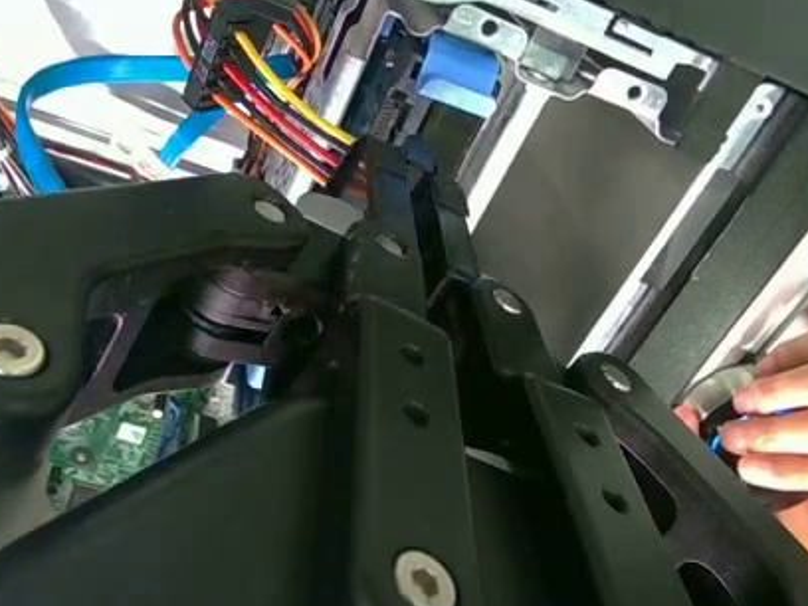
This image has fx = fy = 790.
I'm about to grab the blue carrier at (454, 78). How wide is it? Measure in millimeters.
Around 16 millimeters across.
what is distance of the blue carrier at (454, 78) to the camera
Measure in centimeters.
That's 16.5 centimeters.
